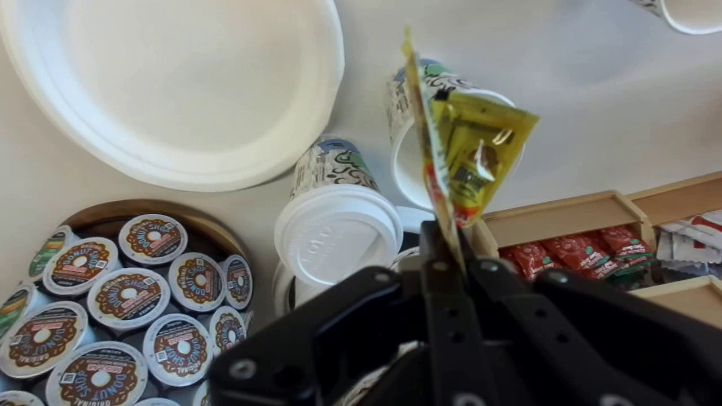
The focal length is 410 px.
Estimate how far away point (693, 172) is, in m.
0.456
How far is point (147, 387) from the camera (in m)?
0.257
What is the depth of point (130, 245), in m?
0.328
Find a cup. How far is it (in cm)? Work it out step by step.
Location: (337, 233)
Edges: (277, 250), (376, 187)
Size in the image = √((376 − 277)² + (250 − 187)²) = 117 px
Real size ≈ 8.1 cm
Depth = focal length × real size ÷ size in the image = 410 × 8.1 ÷ 117 = 28.4 cm
